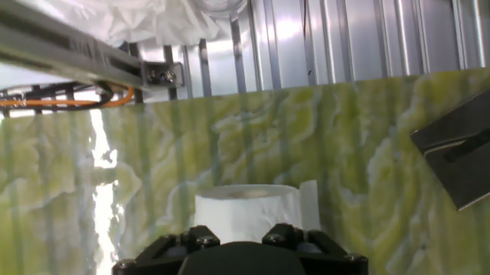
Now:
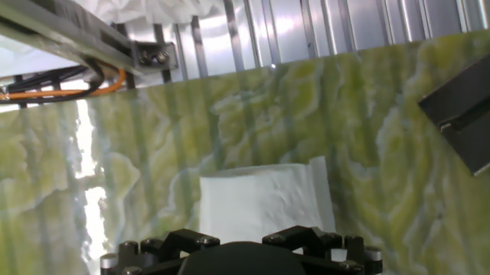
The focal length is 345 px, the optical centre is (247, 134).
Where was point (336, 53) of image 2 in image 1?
[334, 82]
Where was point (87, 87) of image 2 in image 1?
[98, 99]
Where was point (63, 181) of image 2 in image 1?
[71, 184]
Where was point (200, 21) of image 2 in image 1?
[208, 43]
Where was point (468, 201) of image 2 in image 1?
[452, 234]
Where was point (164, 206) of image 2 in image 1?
[162, 215]
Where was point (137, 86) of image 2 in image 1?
[145, 101]
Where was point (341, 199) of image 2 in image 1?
[330, 222]
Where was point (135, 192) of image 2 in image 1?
[136, 200]
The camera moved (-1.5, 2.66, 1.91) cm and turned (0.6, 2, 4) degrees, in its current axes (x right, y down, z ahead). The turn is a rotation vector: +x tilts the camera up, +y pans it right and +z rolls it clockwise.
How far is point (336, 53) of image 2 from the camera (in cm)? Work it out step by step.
Same point in image 1: (334, 82)
Lens distortion: small
Without the rotation = (334, 82) rotated by (-0.6, -2, -4) degrees = (318, 81)
Parallax in y = 81 - 53 = 28 px
Pixels from centre = 81 - 134 = -53 px
Depth = (focal length × move down - pixels from centre × move ahead) / parallax = (345 × 2.66 - (-53) × 1.91) / 28 = (917.7 - (-101.23)) / 28 = 1018.93 / 28 = 36.4 cm
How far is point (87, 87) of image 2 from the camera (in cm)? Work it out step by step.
Same point in image 1: (98, 99)
Lens distortion: small
Without the rotation = (98, 99) rotated by (-0.6, -2, -4) degrees = (82, 113)
Parallax in y = 113 - 87 = 26 px
Pixels from centre = 113 - 134 = -21 px
Depth = (focal length × move down - pixels from centre × move ahead) / parallax = (345 × 2.66 - (-21) × 1.91) / 26 = (917.7 - (-40.11)) / 26 = 957.81 / 26 = 36.8 cm
